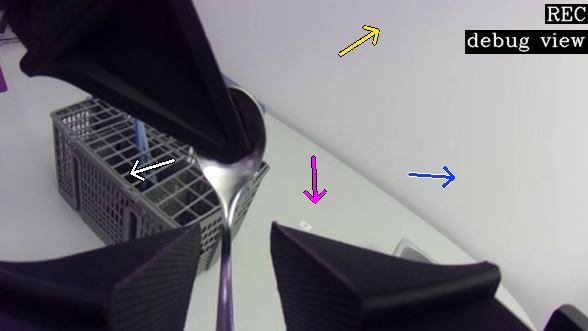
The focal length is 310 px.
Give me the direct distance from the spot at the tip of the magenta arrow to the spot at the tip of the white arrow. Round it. Straight line: 35 cm.
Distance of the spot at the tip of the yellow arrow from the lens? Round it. Roughly 58 cm from the viewpoint.
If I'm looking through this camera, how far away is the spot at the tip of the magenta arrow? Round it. About 53 cm from the camera.
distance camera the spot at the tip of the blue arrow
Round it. 59 cm from the camera.
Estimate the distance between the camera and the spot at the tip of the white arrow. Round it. Its depth is about 24 cm.
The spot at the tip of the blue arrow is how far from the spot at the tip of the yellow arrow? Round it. Best guess: 35 cm.
